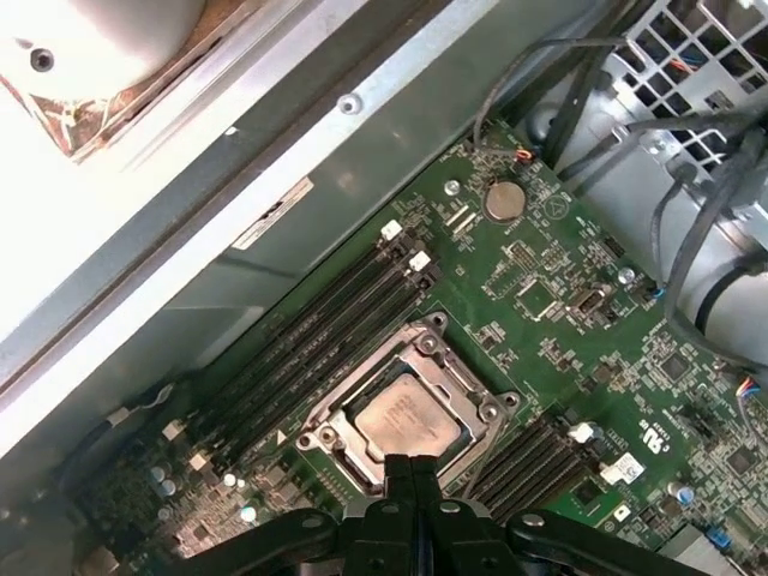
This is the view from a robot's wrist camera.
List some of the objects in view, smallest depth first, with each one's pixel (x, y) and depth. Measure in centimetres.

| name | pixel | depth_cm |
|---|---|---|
| black cable | [729, 181] | 17.7 |
| black cable | [736, 121] | 20.0 |
| black cable | [567, 43] | 21.8 |
| black cable | [156, 396] | 22.7 |
| silver CPU processor | [411, 396] | 24.0 |
| green motherboard | [616, 424] | 24.5 |
| black RAM slot | [396, 303] | 24.5 |
| white metal cylinder | [53, 49] | 24.8 |
| black cable | [751, 265] | 24.9 |
| black RAM slot | [271, 384] | 25.0 |
| black cable | [563, 126] | 25.5 |
| black cable | [685, 175] | 25.7 |

